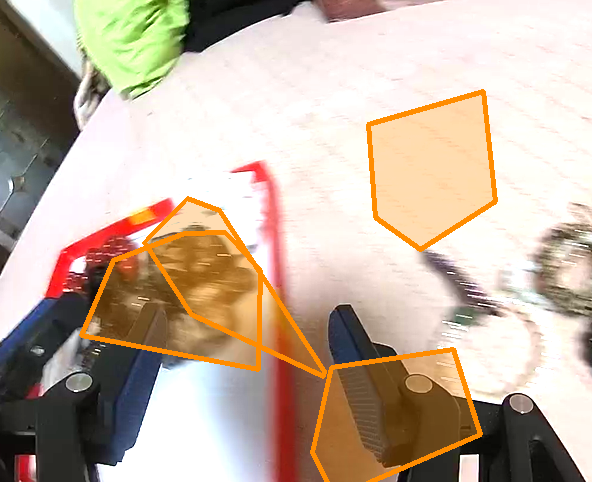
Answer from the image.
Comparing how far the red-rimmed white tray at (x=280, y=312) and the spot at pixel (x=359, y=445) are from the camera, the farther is the red-rimmed white tray at (x=280, y=312).
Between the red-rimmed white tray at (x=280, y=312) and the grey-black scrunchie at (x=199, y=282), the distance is 5.7 cm.
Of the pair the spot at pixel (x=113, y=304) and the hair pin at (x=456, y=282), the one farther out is the spot at pixel (x=113, y=304).
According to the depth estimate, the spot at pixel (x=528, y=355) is 16.4 cm from the camera.
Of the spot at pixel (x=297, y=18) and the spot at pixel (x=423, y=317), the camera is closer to the spot at pixel (x=423, y=317).
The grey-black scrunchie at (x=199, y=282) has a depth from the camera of 23.2 cm.
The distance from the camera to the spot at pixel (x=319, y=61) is 41.5 cm.
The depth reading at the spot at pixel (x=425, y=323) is 20.2 cm.
